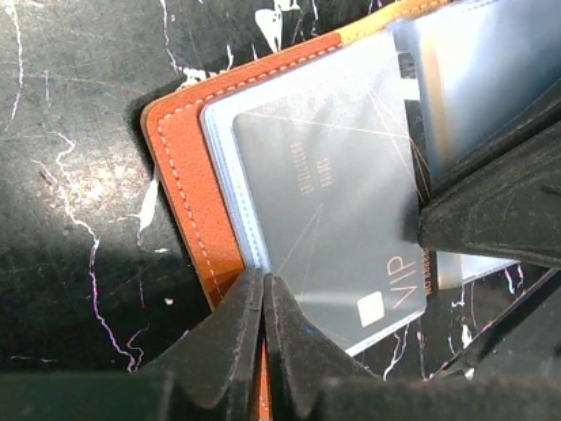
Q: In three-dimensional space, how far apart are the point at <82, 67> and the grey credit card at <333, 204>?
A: ~7 cm
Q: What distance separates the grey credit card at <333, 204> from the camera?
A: ~15 cm
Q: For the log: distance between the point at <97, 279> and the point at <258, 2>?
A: ~8 cm
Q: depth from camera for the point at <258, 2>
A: ~14 cm
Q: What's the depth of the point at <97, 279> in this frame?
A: ~12 cm
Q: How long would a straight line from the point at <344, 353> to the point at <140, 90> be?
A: ~8 cm
